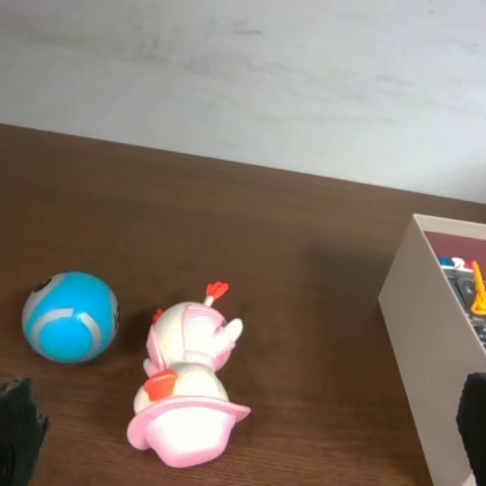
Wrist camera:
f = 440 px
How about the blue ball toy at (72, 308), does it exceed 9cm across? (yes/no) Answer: no
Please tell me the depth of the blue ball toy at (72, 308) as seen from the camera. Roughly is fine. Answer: 27cm
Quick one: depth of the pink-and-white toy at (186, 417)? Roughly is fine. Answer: 23cm
